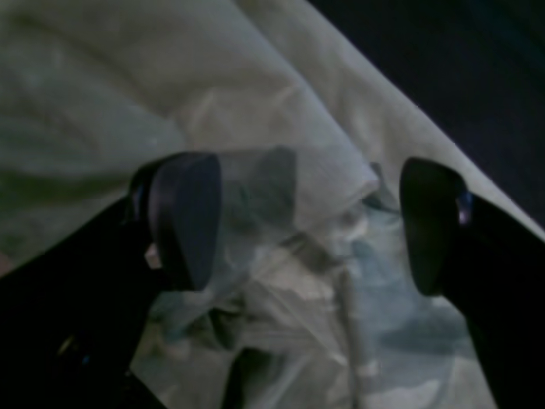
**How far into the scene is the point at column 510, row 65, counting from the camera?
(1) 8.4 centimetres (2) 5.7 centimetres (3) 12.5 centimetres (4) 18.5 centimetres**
3

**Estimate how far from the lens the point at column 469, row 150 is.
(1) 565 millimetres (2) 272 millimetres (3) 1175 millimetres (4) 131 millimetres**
4

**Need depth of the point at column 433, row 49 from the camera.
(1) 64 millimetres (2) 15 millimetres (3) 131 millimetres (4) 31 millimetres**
3

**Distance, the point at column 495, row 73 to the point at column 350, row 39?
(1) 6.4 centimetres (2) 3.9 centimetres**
1

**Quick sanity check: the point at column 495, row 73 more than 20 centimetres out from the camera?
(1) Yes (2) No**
2

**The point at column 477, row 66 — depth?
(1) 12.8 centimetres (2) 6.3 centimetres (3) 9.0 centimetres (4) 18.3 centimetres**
1

